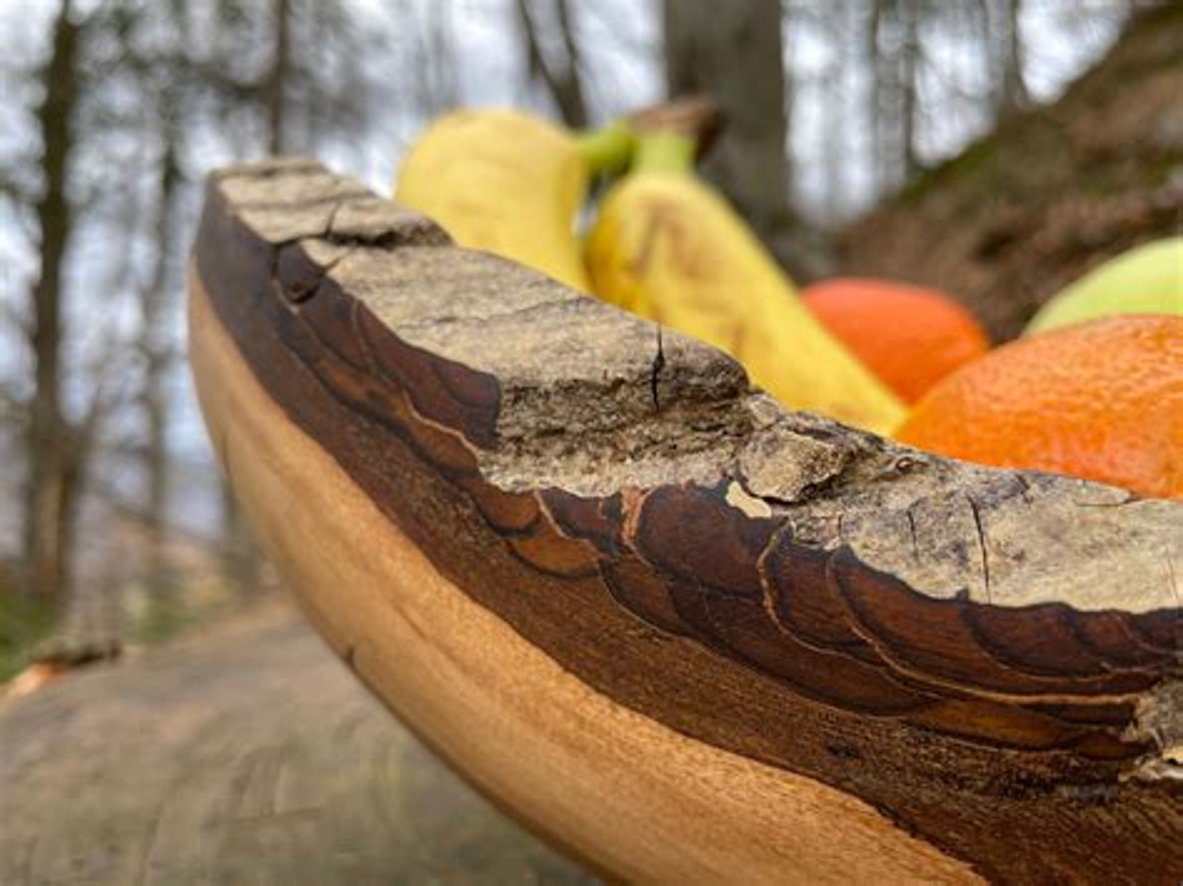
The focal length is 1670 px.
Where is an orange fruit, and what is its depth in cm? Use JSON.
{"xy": [899, 330], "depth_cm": 58.3}
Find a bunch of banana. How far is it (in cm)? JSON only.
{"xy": [640, 243], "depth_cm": 50.8}
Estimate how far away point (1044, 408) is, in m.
0.362
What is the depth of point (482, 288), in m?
0.362
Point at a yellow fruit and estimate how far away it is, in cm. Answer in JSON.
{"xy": [722, 288], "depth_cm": 51.0}
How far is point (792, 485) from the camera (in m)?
0.321
